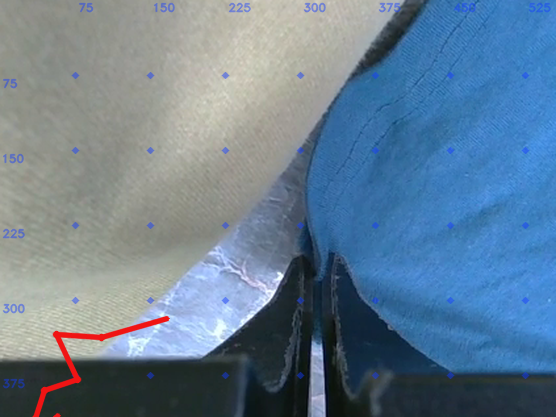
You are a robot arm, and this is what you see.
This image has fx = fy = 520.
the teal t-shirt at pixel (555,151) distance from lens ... 14.0 cm
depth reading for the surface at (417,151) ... 14.2 cm
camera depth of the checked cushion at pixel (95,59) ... 5.3 cm
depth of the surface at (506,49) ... 13.1 cm
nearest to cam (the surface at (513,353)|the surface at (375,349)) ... The surface at (375,349)
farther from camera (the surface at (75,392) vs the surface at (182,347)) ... The surface at (182,347)
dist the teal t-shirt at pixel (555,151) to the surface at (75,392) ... 14.3 cm
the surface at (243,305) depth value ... 15.9 cm
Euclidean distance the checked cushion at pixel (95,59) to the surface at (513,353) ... 16.4 cm
